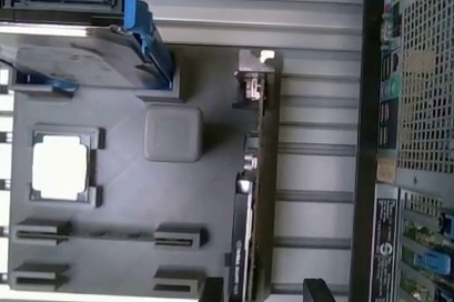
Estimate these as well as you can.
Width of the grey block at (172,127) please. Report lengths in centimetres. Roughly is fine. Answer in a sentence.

For the grey block at (172,127), the width is 3 cm.

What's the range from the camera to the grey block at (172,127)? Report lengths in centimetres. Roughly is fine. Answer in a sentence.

The grey block at (172,127) has a depth from the camera of 22 cm.

